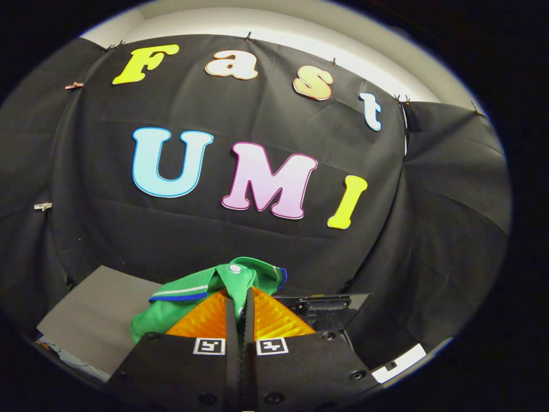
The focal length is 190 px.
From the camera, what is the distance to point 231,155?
69.9cm

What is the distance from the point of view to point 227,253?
0.82 m

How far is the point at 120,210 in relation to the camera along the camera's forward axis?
597 mm

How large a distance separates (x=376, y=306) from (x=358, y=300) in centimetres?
69.9

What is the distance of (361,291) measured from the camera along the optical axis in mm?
1026

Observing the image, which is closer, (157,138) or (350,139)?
(157,138)

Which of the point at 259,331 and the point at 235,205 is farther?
the point at 235,205

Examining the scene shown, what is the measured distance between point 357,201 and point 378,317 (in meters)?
0.85

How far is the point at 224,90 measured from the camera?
60.0 centimetres

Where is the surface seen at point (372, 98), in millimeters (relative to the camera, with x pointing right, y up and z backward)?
(614, 715, -809)

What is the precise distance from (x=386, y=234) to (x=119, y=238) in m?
1.46

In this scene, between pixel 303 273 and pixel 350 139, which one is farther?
pixel 303 273

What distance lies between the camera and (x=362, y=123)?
2.709 feet

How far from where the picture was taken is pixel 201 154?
654 mm

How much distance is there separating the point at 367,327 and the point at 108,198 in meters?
1.66

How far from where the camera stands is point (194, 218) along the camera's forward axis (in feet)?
2.39

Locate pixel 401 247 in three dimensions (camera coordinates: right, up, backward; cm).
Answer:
(77.6, -26.5, -91.1)
